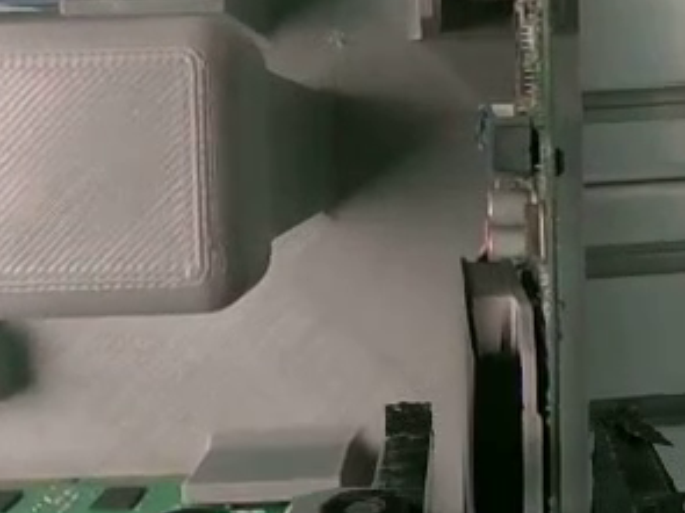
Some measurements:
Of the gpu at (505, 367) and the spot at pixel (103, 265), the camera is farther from the gpu at (505, 367).
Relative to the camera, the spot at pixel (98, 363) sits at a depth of 24cm.
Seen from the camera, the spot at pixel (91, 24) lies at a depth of 9cm.
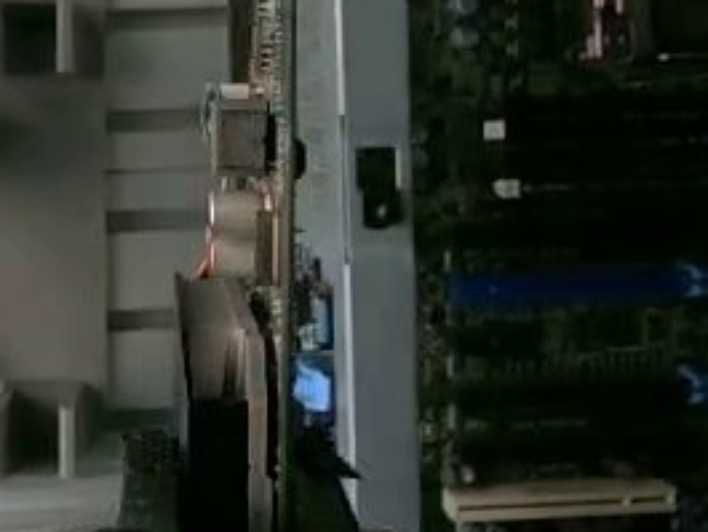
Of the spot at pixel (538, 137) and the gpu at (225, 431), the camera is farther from the spot at pixel (538, 137).
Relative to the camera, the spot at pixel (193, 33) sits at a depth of 41cm.
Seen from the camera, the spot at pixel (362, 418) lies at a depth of 26cm.
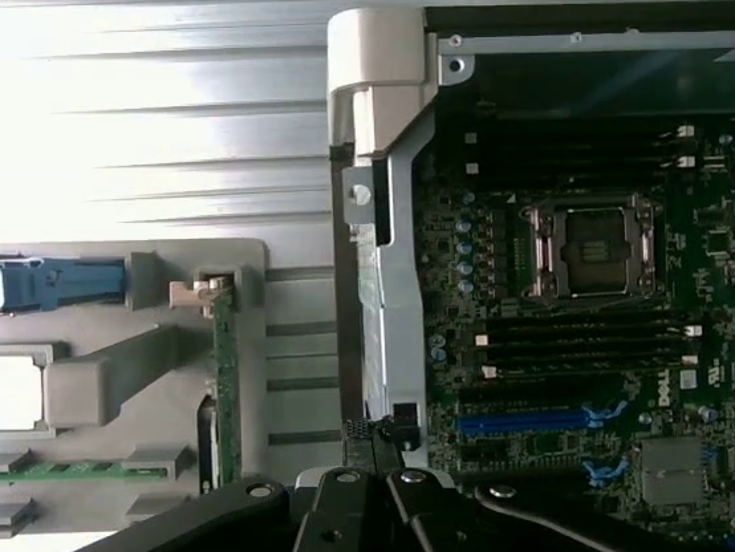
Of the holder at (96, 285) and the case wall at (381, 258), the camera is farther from the holder.
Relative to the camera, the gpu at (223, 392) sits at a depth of 30cm.
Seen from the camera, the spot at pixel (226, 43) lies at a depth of 37cm.
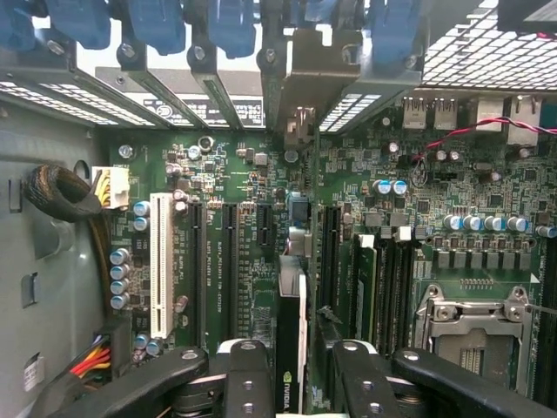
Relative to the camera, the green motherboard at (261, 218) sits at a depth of 21cm.
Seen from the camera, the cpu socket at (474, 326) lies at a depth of 21cm.
